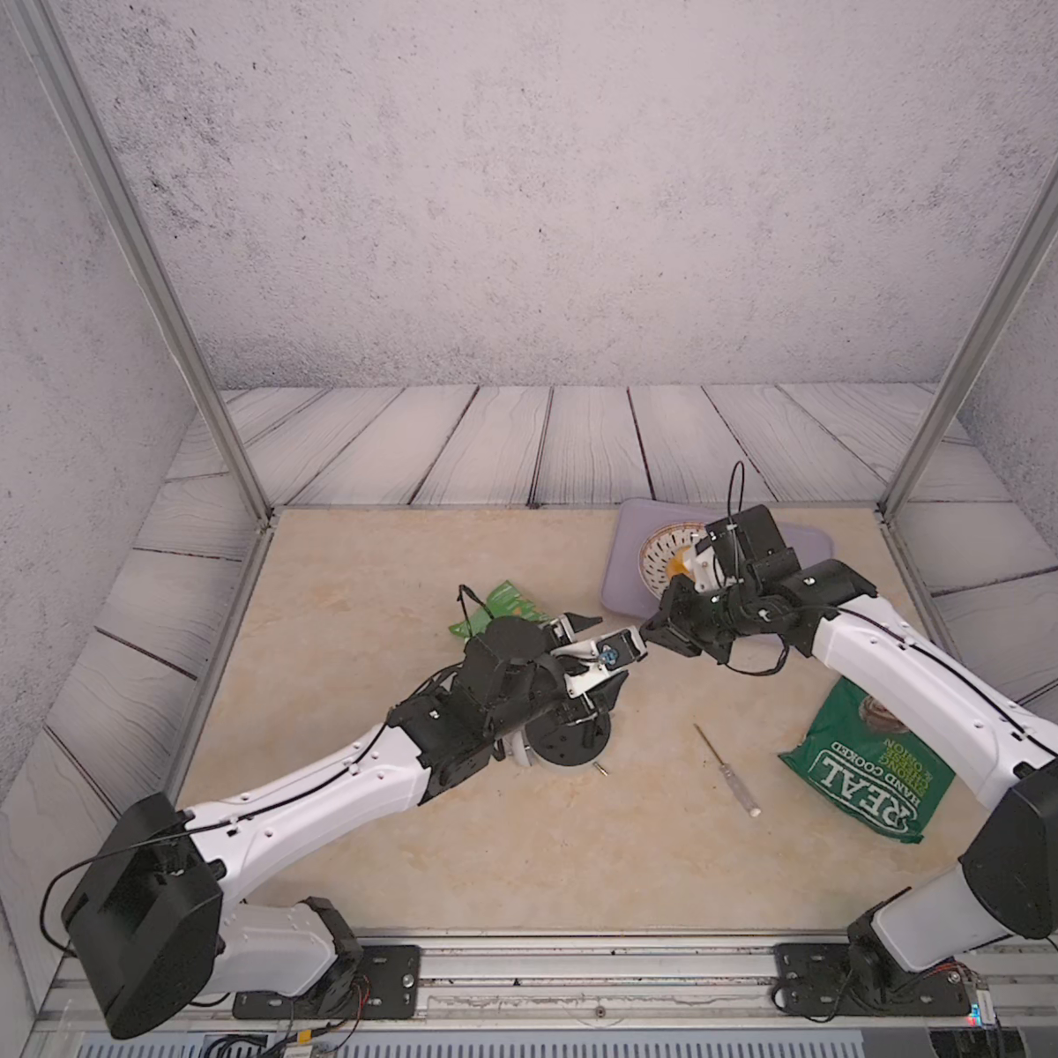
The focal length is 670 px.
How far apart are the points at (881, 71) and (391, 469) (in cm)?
89.1
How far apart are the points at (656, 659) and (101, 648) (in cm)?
68.2
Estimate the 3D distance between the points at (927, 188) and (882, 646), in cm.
67.6
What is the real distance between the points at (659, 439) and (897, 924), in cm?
77.6
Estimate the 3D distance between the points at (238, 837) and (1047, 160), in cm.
114.5
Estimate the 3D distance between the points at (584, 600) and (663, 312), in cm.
46.1
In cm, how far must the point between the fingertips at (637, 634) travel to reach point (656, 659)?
4.6
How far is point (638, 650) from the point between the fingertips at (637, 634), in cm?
17.0
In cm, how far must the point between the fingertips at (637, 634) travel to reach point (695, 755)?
23.0
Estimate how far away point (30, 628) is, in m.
0.710
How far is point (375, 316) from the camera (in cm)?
98.9
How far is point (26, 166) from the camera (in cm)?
71.4
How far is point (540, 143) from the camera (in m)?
0.822
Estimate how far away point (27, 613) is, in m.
0.708
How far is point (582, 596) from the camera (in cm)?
109.3
